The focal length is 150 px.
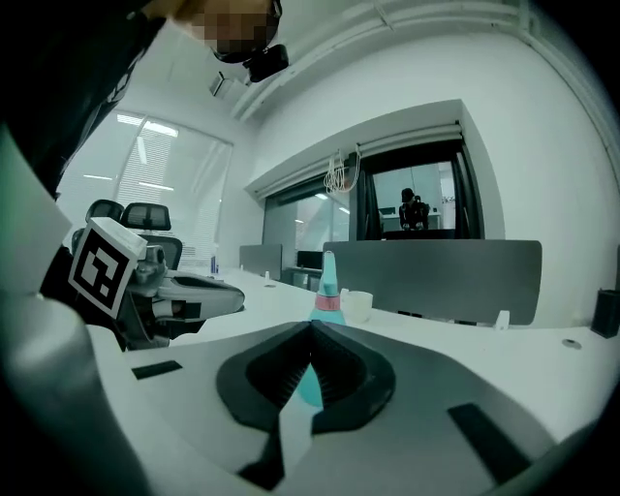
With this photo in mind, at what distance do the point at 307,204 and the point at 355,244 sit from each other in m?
1.49

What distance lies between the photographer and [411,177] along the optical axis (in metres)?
1.08

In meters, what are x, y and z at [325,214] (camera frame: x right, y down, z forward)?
(0.162, -0.418, 1.729)

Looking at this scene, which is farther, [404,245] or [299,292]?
[299,292]

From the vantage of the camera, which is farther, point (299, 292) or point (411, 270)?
point (299, 292)

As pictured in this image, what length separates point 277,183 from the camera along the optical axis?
4.958 ft

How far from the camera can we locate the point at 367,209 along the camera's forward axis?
1055mm

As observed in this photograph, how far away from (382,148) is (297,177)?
792mm

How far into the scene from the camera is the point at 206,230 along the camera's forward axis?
145.1 cm

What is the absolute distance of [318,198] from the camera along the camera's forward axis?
172.1 centimetres

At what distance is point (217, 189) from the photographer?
4.903ft

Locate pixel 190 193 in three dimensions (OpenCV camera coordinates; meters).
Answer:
(-1.336, -0.619, 1.285)

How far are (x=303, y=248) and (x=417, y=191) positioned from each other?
149.2 centimetres

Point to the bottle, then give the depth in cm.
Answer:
[327,291], 15.6 cm

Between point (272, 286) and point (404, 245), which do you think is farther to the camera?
point (272, 286)

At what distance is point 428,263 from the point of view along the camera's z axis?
0.37 m

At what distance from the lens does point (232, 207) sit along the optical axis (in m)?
1.65

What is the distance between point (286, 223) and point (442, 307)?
6.610 feet
